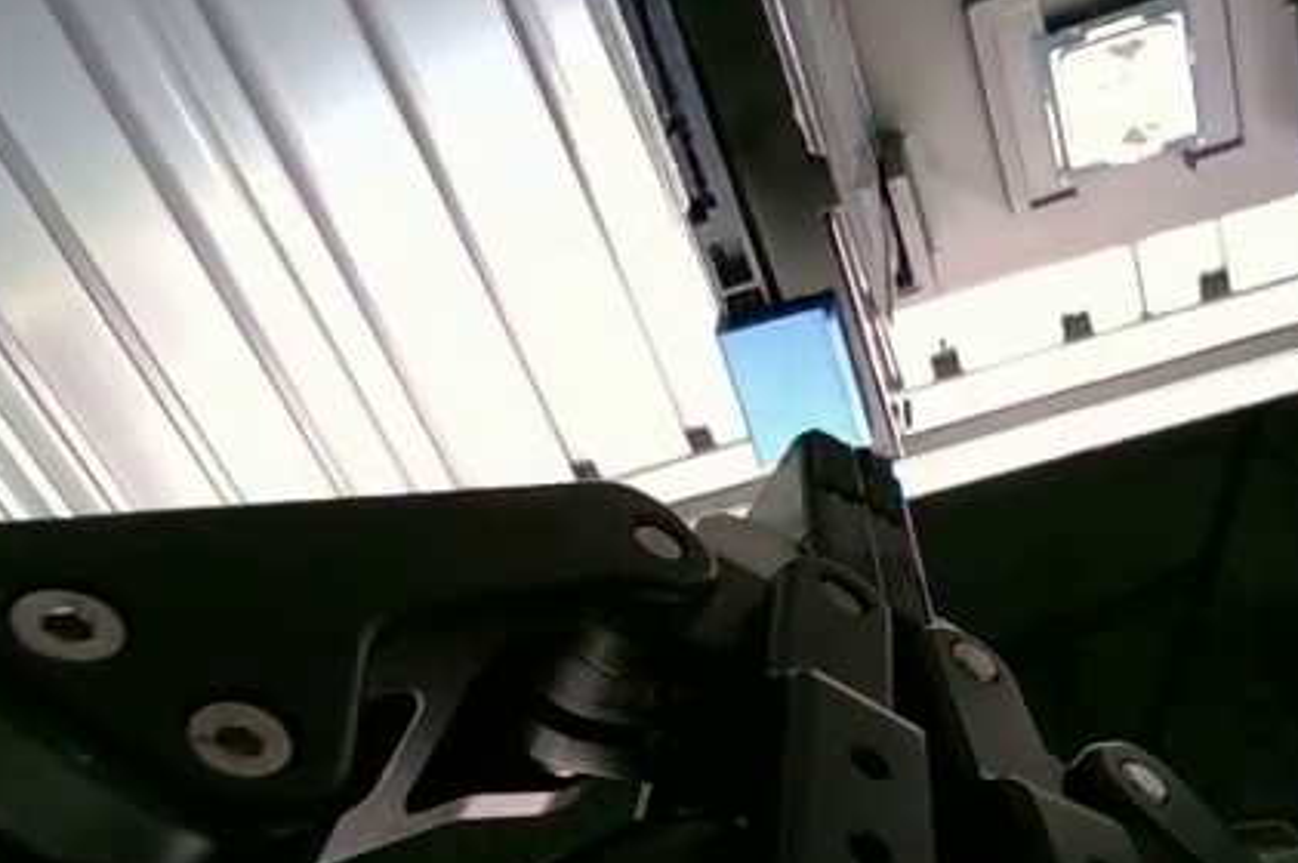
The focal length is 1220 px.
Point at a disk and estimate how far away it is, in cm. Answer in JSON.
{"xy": [787, 371], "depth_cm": 20.3}
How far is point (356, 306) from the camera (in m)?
0.370
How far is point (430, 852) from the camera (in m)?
0.096
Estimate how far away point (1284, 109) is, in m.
0.311
